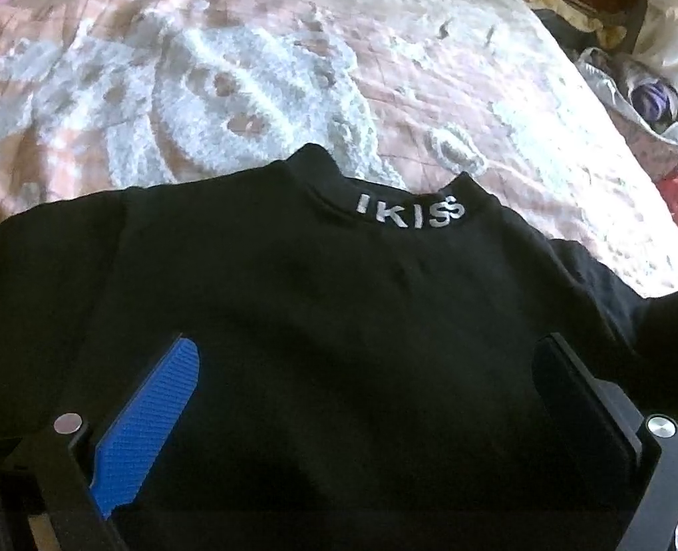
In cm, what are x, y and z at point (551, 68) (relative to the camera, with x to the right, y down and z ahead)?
(36.9, -35.0, 57.5)

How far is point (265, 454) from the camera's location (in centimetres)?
17.7

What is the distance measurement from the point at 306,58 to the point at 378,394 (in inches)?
12.05

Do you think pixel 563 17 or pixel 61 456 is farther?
pixel 563 17

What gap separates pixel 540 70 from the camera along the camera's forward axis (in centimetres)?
55.4

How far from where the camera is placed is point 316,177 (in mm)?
257

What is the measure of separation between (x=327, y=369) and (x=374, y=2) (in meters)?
0.51

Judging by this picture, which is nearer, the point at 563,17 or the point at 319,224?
the point at 319,224

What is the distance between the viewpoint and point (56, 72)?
0.825ft

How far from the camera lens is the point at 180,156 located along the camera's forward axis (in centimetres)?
25.2

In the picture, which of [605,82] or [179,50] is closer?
[179,50]

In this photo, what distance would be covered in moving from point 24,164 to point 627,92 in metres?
1.60

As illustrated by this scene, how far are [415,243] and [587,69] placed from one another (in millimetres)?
1364

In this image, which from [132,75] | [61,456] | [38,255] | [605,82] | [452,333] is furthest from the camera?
[605,82]

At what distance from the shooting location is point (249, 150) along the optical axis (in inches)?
10.74

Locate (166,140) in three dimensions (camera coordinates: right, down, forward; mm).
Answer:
(-121, -90, 254)

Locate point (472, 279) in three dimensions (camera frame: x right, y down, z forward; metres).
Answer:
(0.089, 0.004, 0.267)

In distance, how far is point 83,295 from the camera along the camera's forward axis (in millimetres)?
174

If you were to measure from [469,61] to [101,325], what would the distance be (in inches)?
20.46

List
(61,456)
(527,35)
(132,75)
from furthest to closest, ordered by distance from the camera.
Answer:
1. (527,35)
2. (132,75)
3. (61,456)

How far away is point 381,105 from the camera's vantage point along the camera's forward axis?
34.7cm

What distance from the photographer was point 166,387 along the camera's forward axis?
95 mm

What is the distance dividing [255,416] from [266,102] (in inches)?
9.16
